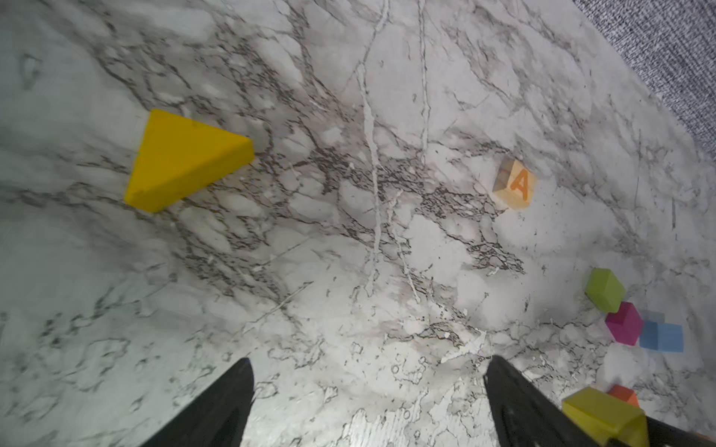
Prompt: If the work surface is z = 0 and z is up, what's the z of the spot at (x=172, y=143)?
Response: 3.0 cm

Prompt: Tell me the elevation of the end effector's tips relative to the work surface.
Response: 7.0 cm

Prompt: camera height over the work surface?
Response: 16.2 cm

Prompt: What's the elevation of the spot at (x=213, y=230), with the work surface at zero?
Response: 0.0 cm

